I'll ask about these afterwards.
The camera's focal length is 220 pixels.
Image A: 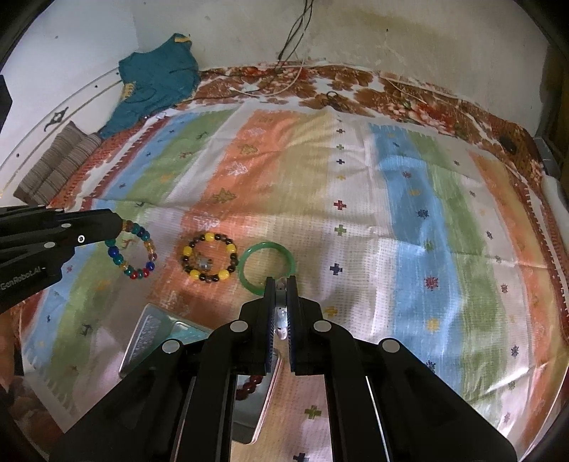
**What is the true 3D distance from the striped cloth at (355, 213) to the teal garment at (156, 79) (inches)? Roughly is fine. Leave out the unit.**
37

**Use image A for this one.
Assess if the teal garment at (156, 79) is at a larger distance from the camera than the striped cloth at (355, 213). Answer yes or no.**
Yes

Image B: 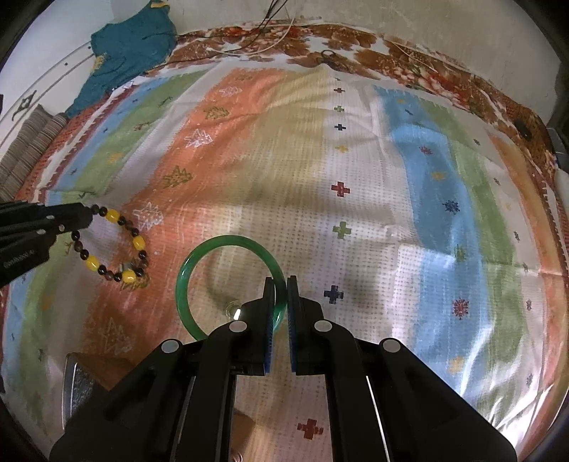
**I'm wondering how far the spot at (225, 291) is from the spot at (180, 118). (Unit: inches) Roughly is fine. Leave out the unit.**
11

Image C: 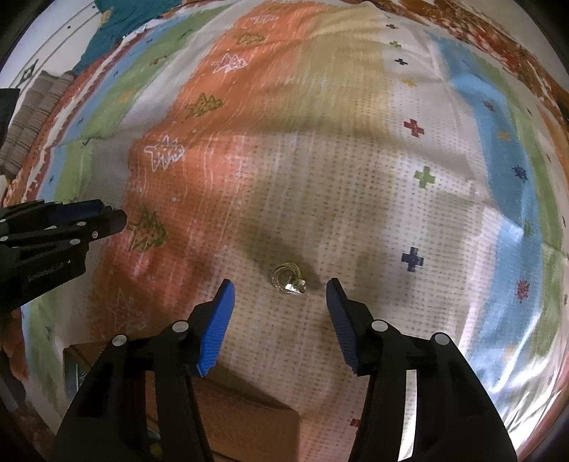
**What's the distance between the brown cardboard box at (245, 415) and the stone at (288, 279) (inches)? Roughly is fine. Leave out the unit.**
4

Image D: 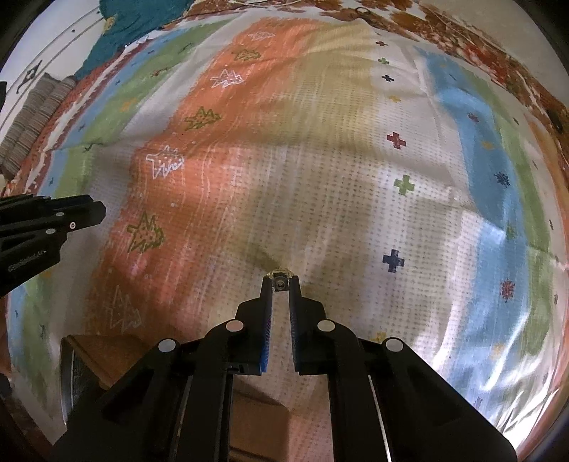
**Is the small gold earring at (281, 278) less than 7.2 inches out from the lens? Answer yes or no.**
Yes

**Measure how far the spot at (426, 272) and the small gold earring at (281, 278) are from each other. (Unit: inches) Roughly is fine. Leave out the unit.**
4

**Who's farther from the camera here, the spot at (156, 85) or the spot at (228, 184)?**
spot at (156, 85)

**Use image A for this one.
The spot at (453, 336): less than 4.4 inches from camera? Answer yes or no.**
No

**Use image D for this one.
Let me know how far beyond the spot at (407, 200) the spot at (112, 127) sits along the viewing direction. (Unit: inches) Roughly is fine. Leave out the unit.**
2

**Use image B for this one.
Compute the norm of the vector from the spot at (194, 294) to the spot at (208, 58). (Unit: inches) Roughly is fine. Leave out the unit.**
24

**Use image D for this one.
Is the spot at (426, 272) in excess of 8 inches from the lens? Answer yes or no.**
No

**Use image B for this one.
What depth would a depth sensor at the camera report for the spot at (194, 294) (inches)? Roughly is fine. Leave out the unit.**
7

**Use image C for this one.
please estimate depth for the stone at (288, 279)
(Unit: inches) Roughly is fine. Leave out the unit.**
5

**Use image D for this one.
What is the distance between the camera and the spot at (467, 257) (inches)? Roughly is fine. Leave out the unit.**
5

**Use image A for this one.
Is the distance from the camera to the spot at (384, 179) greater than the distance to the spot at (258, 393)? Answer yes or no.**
Yes

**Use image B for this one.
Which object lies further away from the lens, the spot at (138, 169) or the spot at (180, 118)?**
spot at (180, 118)

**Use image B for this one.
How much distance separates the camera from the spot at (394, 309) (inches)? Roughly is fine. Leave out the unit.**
6

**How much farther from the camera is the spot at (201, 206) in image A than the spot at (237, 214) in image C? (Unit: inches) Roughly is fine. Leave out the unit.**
8

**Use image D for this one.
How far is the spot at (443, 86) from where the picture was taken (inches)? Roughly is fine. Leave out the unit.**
8

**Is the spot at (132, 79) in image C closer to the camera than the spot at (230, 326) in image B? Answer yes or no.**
No

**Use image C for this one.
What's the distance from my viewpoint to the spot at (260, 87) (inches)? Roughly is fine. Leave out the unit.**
7

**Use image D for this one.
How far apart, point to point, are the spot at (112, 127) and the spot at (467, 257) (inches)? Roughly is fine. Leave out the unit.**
16

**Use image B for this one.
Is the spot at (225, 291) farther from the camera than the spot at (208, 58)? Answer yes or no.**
No

